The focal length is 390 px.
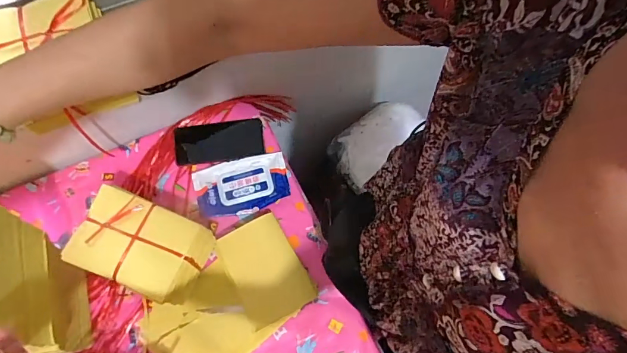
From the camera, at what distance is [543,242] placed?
225mm

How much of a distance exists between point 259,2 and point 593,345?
0.306m

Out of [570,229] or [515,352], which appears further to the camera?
[515,352]

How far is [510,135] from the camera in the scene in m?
0.254

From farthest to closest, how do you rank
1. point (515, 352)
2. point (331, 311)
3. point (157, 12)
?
point (331, 311), point (157, 12), point (515, 352)

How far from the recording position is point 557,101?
0.223 m

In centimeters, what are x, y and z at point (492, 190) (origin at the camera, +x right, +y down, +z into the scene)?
(12.2, 1.0, 26.9)

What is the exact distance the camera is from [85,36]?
0.298 metres

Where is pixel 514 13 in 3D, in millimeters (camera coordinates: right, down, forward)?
(118, -95, 231)

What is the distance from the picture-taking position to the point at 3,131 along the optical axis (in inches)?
11.52

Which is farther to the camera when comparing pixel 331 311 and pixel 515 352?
pixel 331 311

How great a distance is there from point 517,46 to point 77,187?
746 millimetres

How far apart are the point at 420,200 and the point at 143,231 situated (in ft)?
1.362

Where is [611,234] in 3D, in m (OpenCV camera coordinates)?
(0.143, 0.028, 0.188)

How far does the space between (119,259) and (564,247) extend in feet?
1.799

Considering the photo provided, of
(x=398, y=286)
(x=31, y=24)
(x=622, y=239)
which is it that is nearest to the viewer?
(x=622, y=239)

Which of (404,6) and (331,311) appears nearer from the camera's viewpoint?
(404,6)

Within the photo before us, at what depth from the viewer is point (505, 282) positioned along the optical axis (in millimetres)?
264

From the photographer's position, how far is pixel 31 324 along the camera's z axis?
0.484m

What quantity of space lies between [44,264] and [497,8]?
1.978 ft

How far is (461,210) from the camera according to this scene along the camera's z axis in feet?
0.951

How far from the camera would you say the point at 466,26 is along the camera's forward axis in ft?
0.832

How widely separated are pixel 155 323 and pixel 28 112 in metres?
0.460
